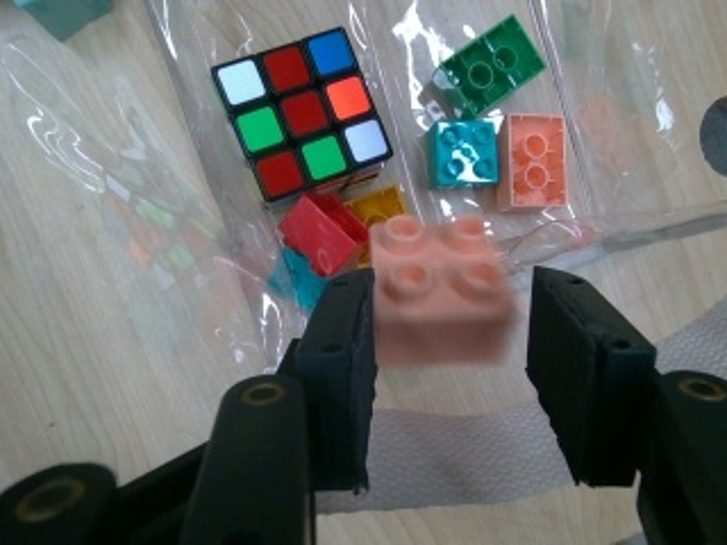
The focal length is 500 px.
After releasing the green brick at <489, 66>, which way in the camera image should the wrist move to get to the puzzle cube at <303, 110>, left or right?

left

Would moving the gripper rightward in the image take it from the green brick at <489, 66> toward the puzzle cube at <303, 110>?

no

